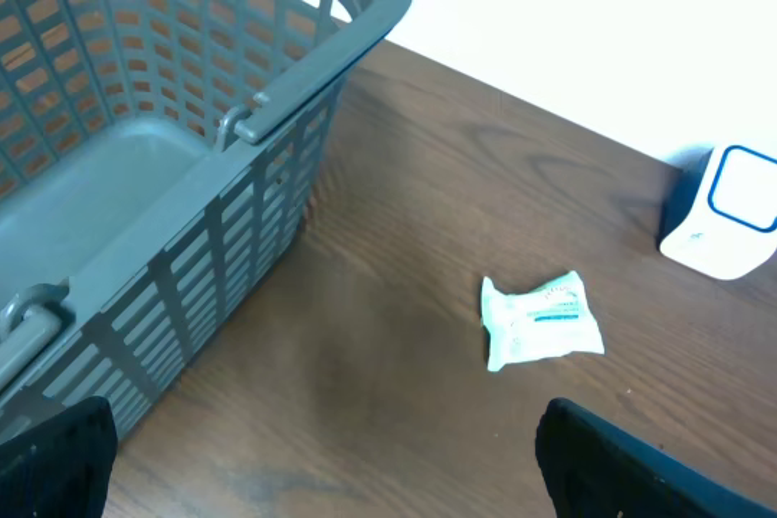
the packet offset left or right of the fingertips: Right: 20.2 cm.
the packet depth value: 43.1 cm.
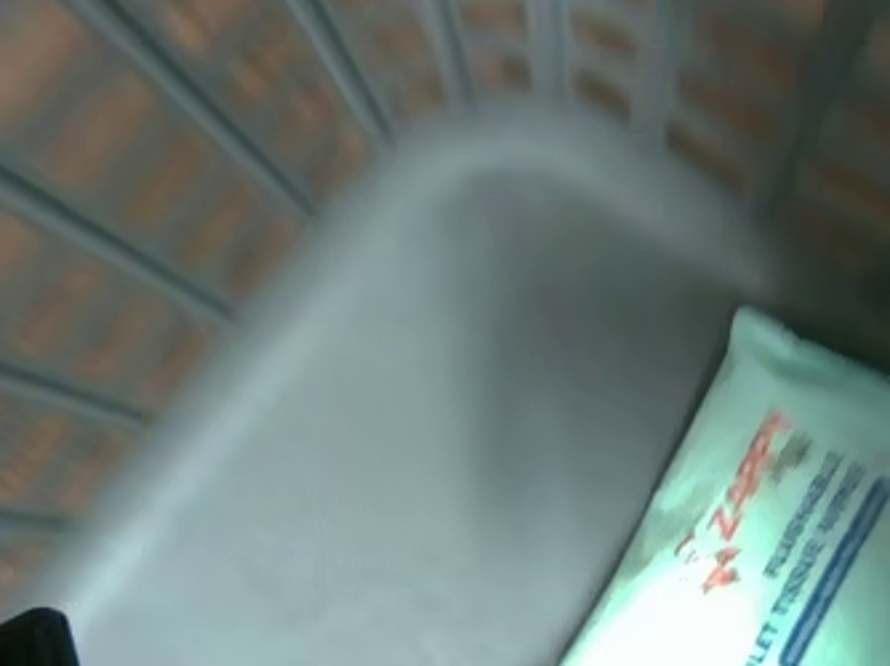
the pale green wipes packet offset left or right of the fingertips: Right: 8.6 cm.
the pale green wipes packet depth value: 21.0 cm.
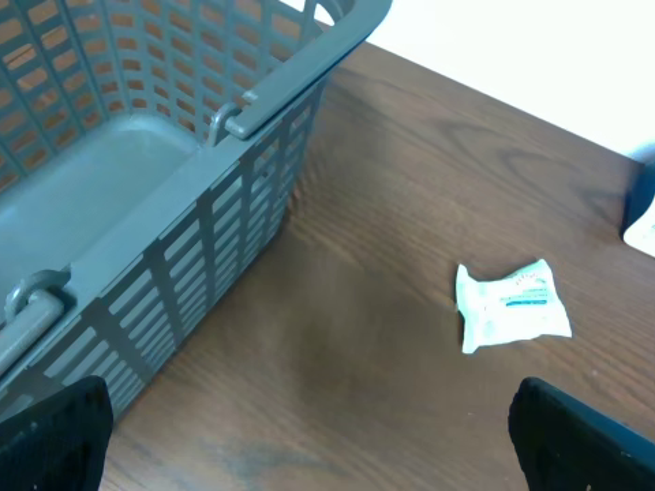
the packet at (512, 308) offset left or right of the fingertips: Right: 20.1 cm.
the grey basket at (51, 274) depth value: 14.2 cm.
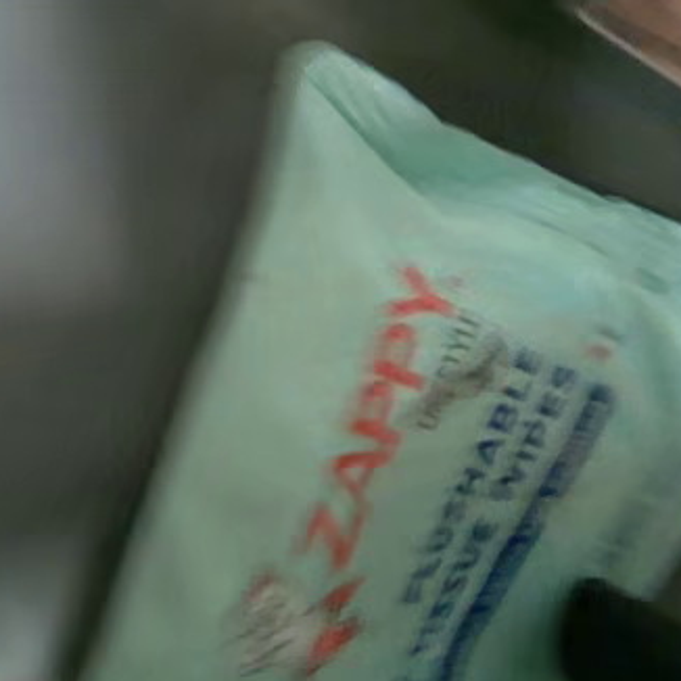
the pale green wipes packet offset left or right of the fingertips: Right: 4.0 cm.
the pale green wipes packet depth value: 10.6 cm.
